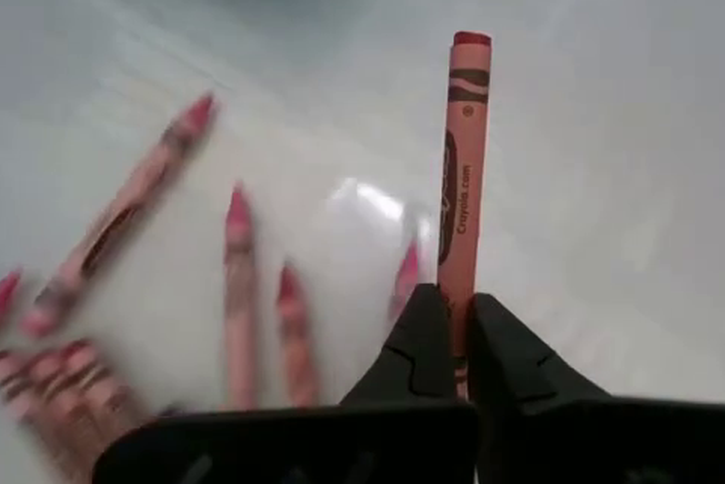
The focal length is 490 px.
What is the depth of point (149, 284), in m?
0.16
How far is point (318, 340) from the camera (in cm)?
15.9
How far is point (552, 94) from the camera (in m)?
0.18
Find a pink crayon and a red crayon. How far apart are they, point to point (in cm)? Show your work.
Pink crayon: pixel (162, 162), depth ≈ 16.6 cm
Red crayon: pixel (471, 56), depth ≈ 9.8 cm
Offset in the image plane ≈ 9.8 cm
Depth offset = 16.6 − 9.8 = 6.8 cm
Distance = √(offset in the image plane² + depth offset²) = √(9.8² + 6.8²) = 11.9 cm
